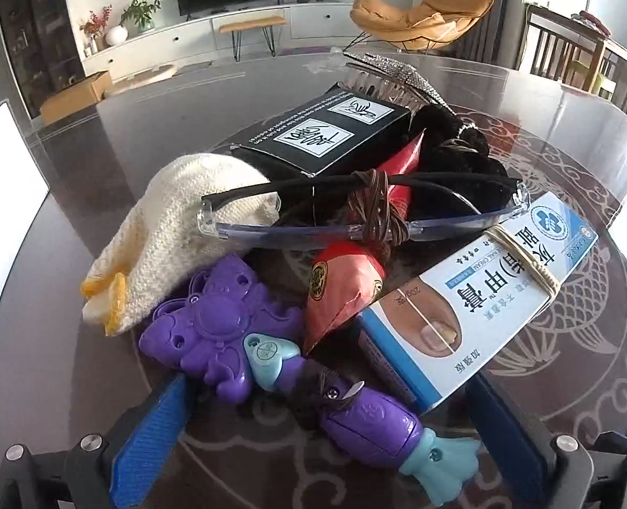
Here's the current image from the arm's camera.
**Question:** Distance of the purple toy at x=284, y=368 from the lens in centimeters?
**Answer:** 9.8

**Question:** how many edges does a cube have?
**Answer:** a cube has 12 edges.

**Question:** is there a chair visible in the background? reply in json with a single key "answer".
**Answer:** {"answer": "yes"}

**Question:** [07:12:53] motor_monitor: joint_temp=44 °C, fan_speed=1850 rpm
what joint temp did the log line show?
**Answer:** the joint temp was 44 °c.

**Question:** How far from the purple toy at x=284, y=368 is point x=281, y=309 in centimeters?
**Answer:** 2.5

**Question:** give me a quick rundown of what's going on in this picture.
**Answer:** a bunch of small items is piled up on a dark, shiny patterned table, including a purple and teal plastic toy, a pair of glasses, a knitted white item and a couple of boxes. the blue pads of a gripper show at the bottom edge. behind the table there's a room with a long white cabinet, some plants and a few pieces of furniture.

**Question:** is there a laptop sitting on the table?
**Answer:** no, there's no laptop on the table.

